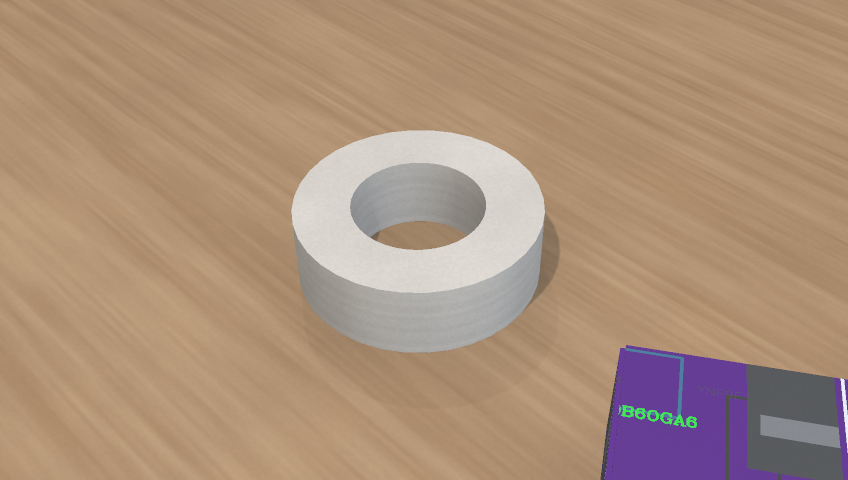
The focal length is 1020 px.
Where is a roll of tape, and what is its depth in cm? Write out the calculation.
Position in the image: (427, 281)
Edges: (295, 241), (541, 241)
Span in the image = 541 − 295 = 246 px
True span ≈ 5.6 cm
Distance = focal length × true span ÷ span in the image = 1020 × 5.6 ÷ 246 = 23.2 cm
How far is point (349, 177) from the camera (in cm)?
24.9
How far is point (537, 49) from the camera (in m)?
0.328
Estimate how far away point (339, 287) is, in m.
0.225
